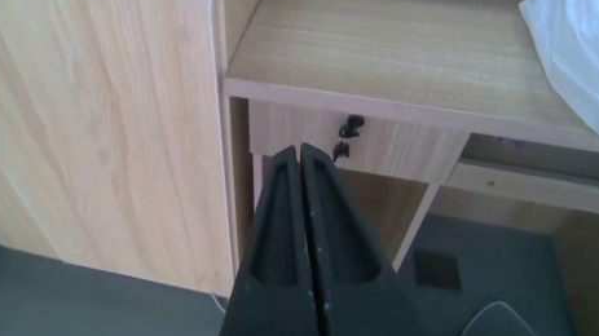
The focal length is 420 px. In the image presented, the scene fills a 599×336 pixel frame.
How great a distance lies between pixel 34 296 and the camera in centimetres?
95.7

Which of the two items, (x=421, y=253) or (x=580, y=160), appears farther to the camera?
(x=421, y=253)

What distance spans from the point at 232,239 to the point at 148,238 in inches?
7.14

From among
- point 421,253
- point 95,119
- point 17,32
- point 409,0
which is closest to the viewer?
point 17,32

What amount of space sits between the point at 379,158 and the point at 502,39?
251mm

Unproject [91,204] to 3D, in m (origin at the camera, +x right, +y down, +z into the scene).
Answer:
(-0.401, 0.072, 0.773)

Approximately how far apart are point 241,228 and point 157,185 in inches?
7.34

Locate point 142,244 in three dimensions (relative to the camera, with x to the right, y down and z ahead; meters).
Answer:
(-0.330, 0.164, 0.855)

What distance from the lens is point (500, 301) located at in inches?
44.00

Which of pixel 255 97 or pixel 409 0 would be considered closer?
pixel 255 97

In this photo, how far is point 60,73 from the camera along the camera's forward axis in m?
0.554

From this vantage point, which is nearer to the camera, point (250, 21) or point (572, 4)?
point (572, 4)

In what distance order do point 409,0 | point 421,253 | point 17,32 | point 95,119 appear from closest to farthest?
point 17,32
point 95,119
point 409,0
point 421,253

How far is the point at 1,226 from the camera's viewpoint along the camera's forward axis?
2.902 feet

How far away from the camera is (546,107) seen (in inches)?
21.78

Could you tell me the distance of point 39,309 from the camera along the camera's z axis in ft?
3.089

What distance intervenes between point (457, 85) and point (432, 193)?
0.584 feet

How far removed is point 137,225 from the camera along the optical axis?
0.805 meters

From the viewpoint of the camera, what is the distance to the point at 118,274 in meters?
1.012

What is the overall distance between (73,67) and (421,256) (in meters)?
0.977

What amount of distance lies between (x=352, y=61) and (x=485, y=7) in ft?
0.910

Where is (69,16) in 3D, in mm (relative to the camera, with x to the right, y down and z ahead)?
(-281, -186, 492)

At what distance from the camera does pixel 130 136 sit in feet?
2.058
